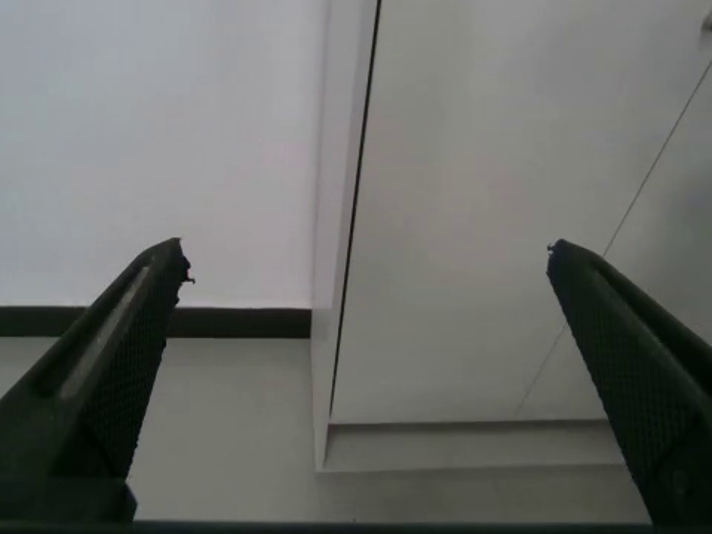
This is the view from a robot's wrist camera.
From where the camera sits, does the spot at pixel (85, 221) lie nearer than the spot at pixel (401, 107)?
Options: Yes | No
No
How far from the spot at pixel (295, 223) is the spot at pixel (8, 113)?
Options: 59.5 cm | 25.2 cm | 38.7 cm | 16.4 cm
38.7 cm
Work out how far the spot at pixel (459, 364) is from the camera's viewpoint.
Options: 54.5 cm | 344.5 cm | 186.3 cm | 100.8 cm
54.5 cm
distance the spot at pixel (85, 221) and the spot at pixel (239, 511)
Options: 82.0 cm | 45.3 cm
45.3 cm
